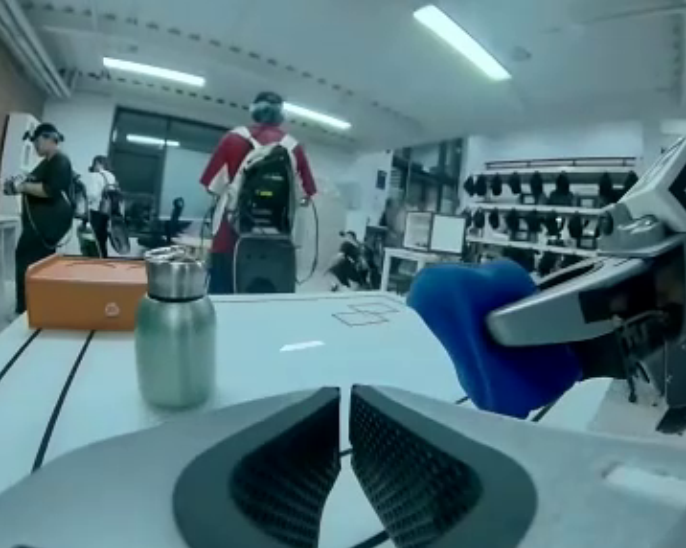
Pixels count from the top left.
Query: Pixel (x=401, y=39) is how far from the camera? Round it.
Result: Its depth is about 91 inches.
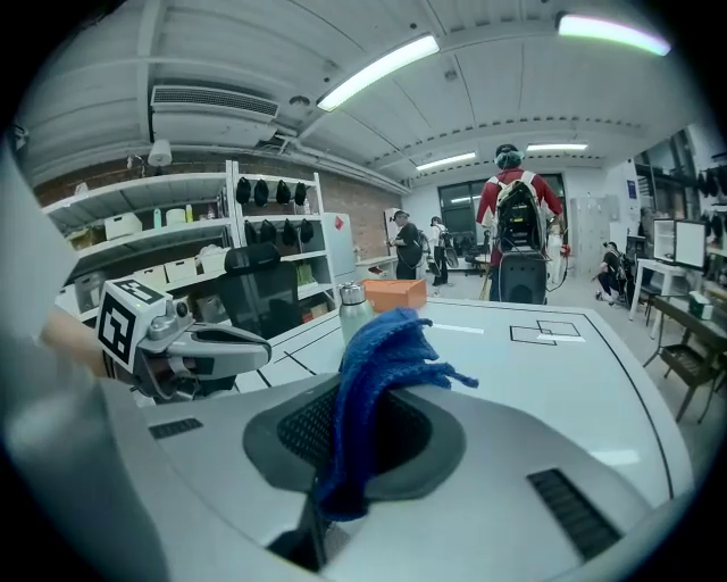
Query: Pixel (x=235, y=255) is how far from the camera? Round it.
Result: Its depth is about 36 inches.
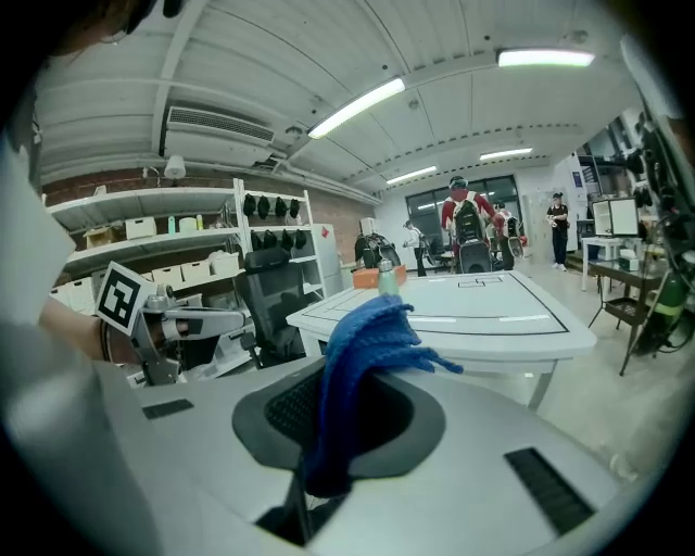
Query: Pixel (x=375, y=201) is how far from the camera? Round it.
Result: Its depth is about 198 inches.
